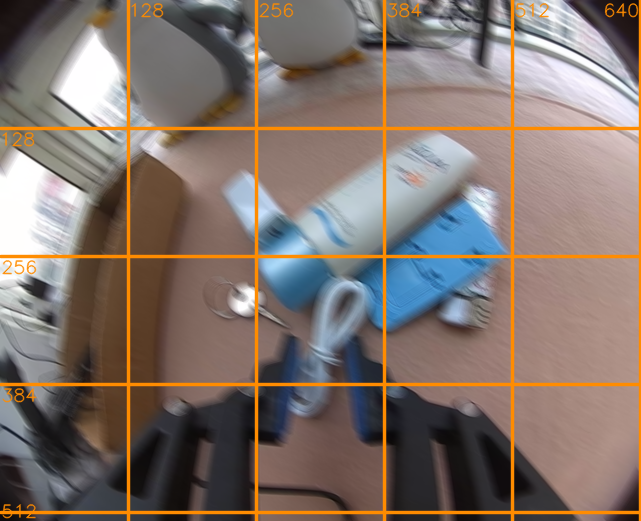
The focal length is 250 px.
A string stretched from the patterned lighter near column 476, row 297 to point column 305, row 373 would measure 9.3 centimetres.
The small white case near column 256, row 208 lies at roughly 13.0 centimetres from the camera.
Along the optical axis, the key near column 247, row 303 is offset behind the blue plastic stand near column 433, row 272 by 4.0 centimetres.
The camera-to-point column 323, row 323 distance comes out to 11.3 centimetres.
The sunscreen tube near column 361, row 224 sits 11.4 centimetres from the camera.
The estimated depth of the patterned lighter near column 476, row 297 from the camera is 10.4 centimetres.
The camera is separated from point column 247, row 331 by 15.0 centimetres.
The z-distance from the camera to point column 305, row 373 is 11.9 centimetres.
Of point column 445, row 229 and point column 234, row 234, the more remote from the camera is point column 234, row 234.
